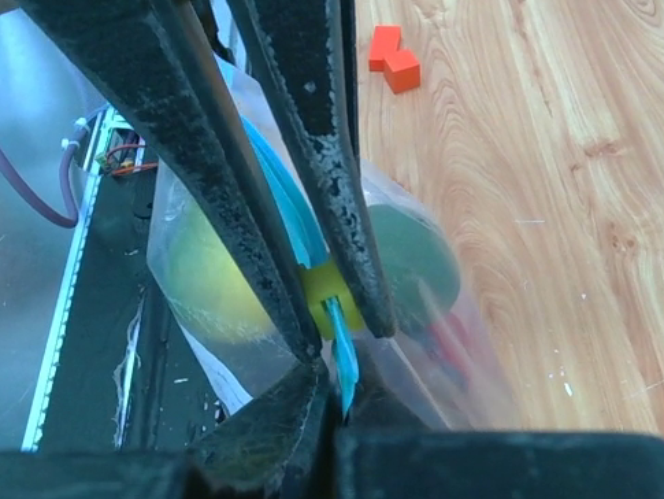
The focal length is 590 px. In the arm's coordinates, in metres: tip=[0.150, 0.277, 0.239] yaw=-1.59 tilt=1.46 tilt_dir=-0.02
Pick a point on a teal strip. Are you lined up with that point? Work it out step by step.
Teal strip: at (342, 357)
Where the gripper would land, going straight down: (340, 347)
Error right in the image: about 0.004 m
Error up in the image: about -0.018 m
Image right, in the arm's axes = (cos(yaw), sin(yaw)) = (cos(-1.59), sin(-1.59)) = (-0.019, -1.000)
Image up, in the arm's axes = (-sin(yaw), cos(yaw)) = (1.000, -0.019)
Move = error right * image right + error up * image up = 0.004 * (-0.019, -1.000) + (-0.018) * (1.000, -0.019) = (-0.018, -0.004) m
Target = tip + move = (0.150, 0.277) + (-0.018, -0.004) = (0.132, 0.273) m
Length of the move = sqrt((-0.018)^2 + (-0.004)^2) = 0.018 m
Lined up (within 0.02 m)? 0.018 < 0.02, so yes
